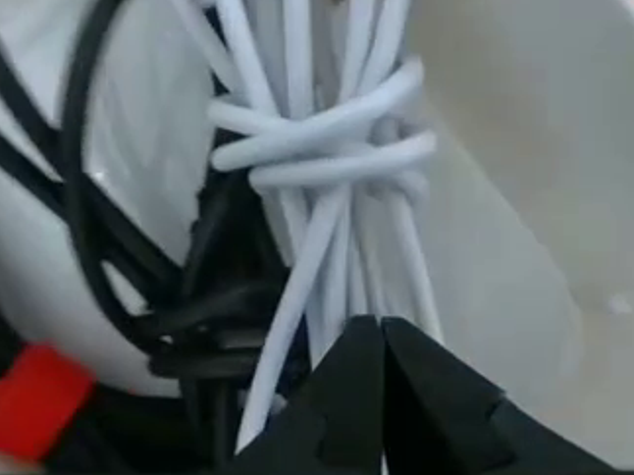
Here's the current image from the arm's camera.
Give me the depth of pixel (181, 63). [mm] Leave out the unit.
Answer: 154
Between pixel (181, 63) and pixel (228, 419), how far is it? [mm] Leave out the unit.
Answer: 84
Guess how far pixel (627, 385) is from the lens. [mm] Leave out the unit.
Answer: 161
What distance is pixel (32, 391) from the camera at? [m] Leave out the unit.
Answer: 0.142
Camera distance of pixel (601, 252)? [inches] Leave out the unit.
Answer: 6.1
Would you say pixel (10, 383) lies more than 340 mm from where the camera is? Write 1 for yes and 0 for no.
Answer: 0
